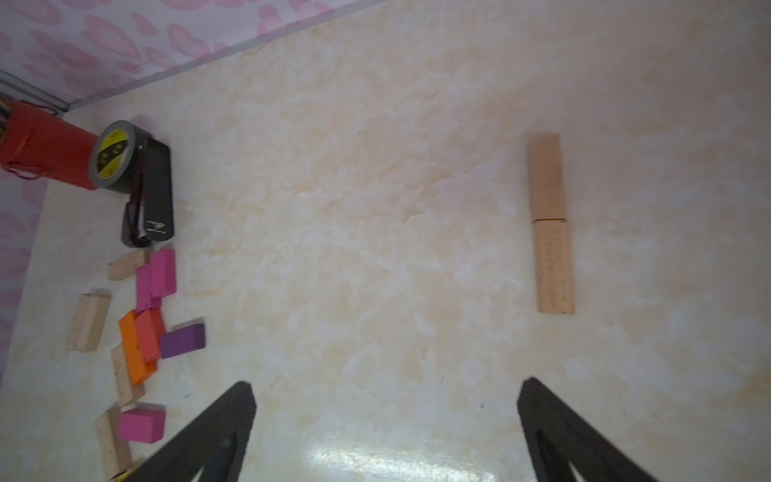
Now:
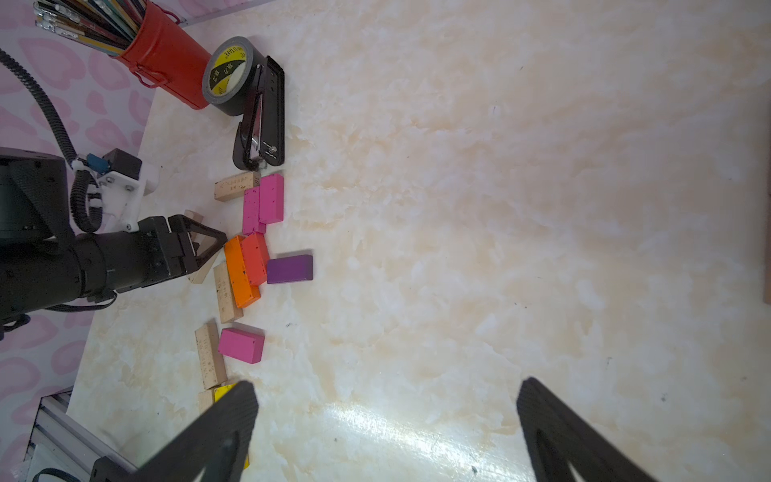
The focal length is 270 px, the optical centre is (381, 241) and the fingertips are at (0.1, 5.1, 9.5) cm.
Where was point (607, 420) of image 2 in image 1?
[445, 434]
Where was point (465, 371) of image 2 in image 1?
[337, 412]
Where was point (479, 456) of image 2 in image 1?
out of view
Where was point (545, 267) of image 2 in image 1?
[390, 305]
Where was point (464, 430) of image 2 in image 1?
[340, 468]
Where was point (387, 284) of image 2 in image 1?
[269, 340]
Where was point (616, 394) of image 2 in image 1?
[450, 409]
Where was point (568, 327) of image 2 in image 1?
[411, 355]
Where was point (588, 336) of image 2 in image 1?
[426, 361]
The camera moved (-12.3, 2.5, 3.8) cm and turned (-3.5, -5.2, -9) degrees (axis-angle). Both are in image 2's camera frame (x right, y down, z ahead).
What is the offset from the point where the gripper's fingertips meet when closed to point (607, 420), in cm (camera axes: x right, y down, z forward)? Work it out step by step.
In image 1: (445, 434)
Lens distortion: small
Without the rotation = (445, 434) rotated by (3.5, 5.2, 9) degrees = (439, 423)
Disparity in x = 439 - 607 = -168 px
Pixels from centre = 439 - 381 = 58 px
Depth = (focal length * move right - pixels from centre * move ahead) / disparity = (270 * (-12.3) - 58 * 3.8) / (-168) = (-3321 - 220.4) / (-168) = -3541.4 / (-168) = 21.1 cm
Right of the camera: about 17.7 cm
Down from the camera: about 13.0 cm
Offset = (right, down, depth) - fingertips = (17.7, 13.0, 21.1) - (0.1, 5.1, 9.5) = (17.6, 7.9, 11.6) cm
Is that point where the fingertips would close? no
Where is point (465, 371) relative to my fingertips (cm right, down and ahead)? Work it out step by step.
In image 1: (337, 412)
Lens distortion: small
Without the rotation = (337, 412) rotated by (3.5, 5.2, 9) degrees = (339, 381)
Disparity in x = 339 - 465 = -126 px
Pixels from centre = 339 - 381 = -42 px
Depth = (focal length * move right - pixels from centre * move ahead) / disparity = (270 * (-12.3) - (-42) * 3.8) / (-126) = (-3321 - (-159.6)) / (-126) = -3161.4 / (-126) = 25.1 cm
Right of the camera: about 7.7 cm
Down from the camera: about 11.3 cm
Offset = (right, down, depth) - fingertips = (7.7, 11.3, 25.1) - (0.1, 5.1, 9.5) = (7.6, 6.2, 15.6) cm
Is that point where the fingertips would close? no
